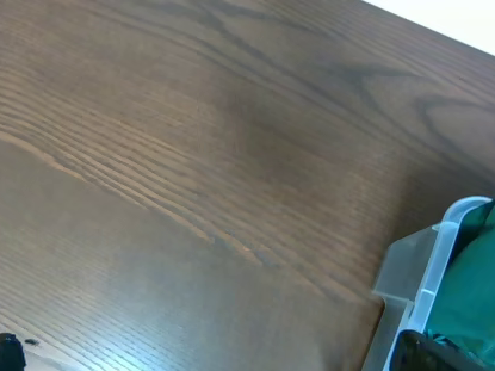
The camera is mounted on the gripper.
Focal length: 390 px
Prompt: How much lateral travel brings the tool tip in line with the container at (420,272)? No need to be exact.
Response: right: 7 inches

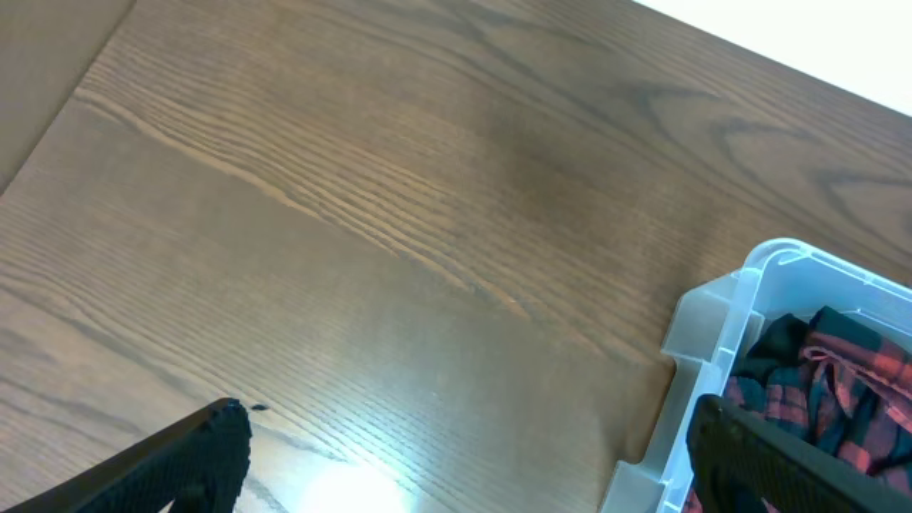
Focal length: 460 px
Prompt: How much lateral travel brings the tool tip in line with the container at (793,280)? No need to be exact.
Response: right: 9 inches

